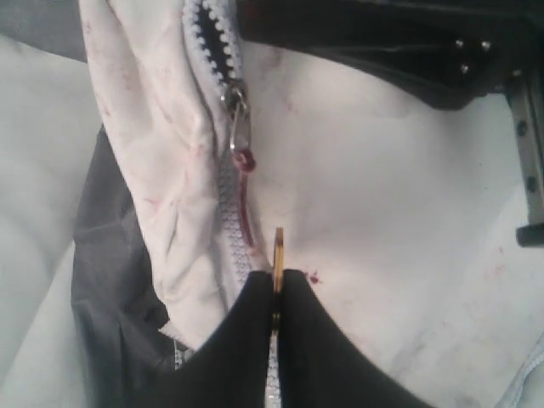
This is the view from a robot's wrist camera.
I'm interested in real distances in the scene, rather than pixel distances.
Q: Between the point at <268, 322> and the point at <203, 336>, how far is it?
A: About 8.1 centimetres.
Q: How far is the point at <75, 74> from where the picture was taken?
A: About 19.9 centimetres.
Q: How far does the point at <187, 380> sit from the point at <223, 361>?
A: About 0.8 centimetres.
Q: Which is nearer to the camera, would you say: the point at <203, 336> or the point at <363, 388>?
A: The point at <363, 388>.
